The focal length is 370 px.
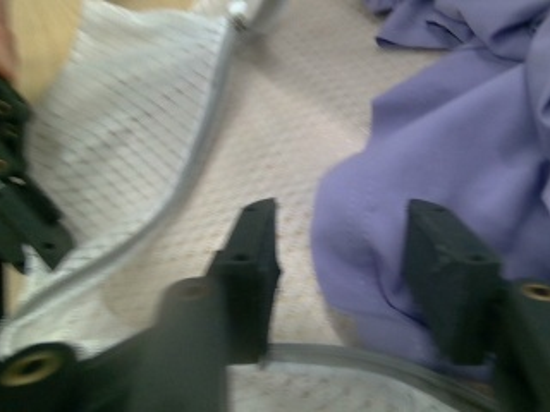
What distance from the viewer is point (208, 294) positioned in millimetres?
70

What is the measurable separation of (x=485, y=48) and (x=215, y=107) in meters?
0.128

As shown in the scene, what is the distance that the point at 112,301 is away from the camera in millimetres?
161

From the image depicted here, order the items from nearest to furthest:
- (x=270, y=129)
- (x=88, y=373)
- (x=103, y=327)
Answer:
(x=88, y=373)
(x=103, y=327)
(x=270, y=129)

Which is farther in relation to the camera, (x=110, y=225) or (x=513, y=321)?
(x=110, y=225)

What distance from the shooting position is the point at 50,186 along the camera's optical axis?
19.0 cm

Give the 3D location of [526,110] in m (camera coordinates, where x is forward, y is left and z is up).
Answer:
(0.116, -0.083, 0.032)

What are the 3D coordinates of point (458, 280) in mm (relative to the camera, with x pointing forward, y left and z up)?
(69, -35, -14)

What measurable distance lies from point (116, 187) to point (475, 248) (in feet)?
0.546

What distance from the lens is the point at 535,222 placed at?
98mm

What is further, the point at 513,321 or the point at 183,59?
the point at 183,59

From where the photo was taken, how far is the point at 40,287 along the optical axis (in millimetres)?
158

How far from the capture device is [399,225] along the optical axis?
0.103 m

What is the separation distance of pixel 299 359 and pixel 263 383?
17 millimetres

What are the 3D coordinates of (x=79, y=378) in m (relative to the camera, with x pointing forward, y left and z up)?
(0.057, 0.028, -0.025)

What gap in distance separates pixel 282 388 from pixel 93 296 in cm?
9.5

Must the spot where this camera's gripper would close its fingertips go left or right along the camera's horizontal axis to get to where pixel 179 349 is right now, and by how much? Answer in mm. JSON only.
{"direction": "left", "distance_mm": 33}

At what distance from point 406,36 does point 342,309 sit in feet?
0.450

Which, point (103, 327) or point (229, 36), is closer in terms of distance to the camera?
point (103, 327)

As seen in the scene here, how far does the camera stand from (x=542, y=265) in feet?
0.311

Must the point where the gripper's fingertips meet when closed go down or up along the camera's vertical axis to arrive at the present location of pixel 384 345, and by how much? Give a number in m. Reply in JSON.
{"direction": "down", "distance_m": 0.030}

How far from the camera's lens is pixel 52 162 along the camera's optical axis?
194 mm

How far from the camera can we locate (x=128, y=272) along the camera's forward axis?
0.544 ft

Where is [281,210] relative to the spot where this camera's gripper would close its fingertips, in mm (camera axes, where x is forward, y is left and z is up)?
(43, 16, 5)

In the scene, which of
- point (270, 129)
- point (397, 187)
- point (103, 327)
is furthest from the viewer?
point (270, 129)

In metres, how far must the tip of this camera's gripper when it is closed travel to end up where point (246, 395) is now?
0.057

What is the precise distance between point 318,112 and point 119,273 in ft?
0.372
